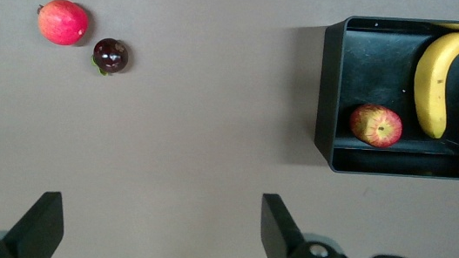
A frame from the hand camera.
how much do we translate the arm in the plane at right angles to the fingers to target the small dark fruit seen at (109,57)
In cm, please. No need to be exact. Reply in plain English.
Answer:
Slide 11 centimeters left and 7 centimeters up.
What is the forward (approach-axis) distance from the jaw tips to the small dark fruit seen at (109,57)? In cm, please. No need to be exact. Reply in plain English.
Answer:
Around 41 centimeters forward.
